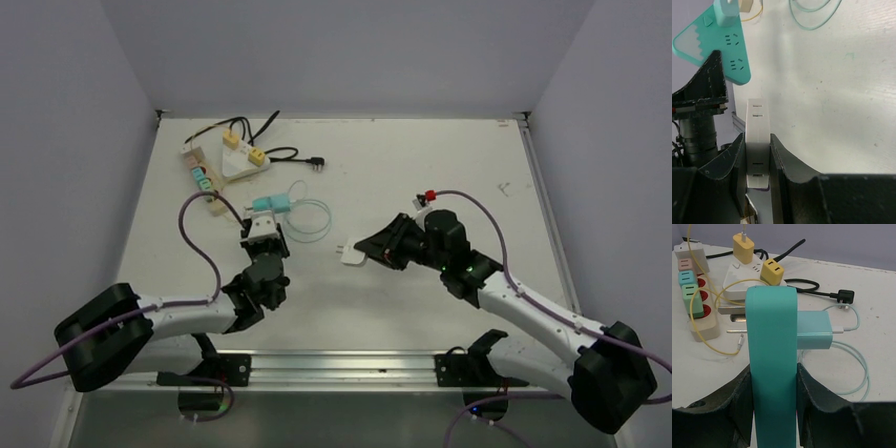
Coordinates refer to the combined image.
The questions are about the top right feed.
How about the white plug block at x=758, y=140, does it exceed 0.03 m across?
No.
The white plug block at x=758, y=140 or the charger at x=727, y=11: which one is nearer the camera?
The white plug block.
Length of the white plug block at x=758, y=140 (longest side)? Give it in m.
0.068 m.
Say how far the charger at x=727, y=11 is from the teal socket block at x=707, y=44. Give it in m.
0.059 m.
